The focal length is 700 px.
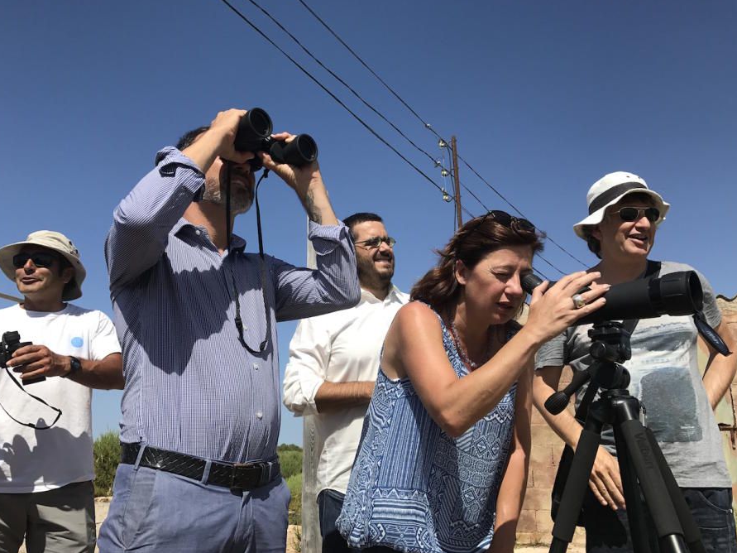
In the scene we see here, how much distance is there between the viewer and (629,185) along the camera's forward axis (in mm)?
2635

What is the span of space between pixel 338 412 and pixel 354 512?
114 cm

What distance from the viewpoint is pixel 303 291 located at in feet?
7.57

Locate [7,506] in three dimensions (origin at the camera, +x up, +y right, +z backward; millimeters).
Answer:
(-1008, -1584, -3036)

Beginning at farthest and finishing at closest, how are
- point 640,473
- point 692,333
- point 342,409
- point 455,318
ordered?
point 342,409
point 692,333
point 455,318
point 640,473

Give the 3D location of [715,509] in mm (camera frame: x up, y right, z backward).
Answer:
(-774, 1152, -2315)

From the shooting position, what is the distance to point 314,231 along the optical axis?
2260 millimetres

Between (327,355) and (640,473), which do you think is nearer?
(640,473)

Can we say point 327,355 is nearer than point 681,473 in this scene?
No

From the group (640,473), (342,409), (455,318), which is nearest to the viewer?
(640,473)

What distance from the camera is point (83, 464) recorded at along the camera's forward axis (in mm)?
3192

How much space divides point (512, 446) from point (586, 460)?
0.30 m

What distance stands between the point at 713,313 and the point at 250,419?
6.12ft

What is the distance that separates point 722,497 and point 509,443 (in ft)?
2.84

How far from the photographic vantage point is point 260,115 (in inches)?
81.1

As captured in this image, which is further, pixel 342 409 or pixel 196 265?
pixel 342 409

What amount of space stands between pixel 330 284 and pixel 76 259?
188 centimetres

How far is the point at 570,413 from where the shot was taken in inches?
114

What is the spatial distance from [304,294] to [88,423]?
1628mm

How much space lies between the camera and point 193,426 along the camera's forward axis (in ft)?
5.78

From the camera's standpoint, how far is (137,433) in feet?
5.72

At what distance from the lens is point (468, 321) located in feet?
6.73

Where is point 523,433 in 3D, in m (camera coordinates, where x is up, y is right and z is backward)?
(-0.48, 0.47, -2.11)
